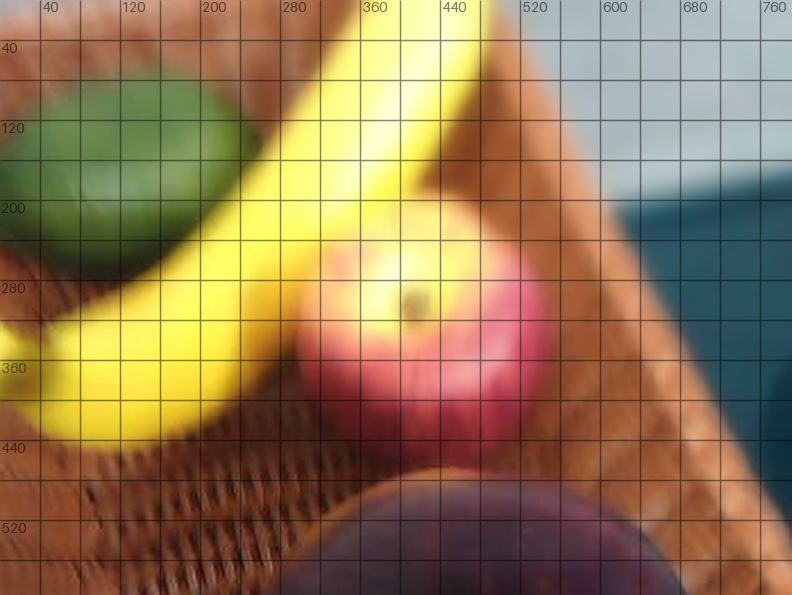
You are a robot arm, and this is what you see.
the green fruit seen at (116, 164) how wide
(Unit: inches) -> Just about 2.9 in.
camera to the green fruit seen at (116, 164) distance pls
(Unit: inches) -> Depth: 11.6 in.
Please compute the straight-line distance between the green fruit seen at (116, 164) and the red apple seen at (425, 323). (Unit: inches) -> roughly 4.2 in
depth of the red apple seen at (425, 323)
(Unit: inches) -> Roughly 10.4 in from the viewpoint.
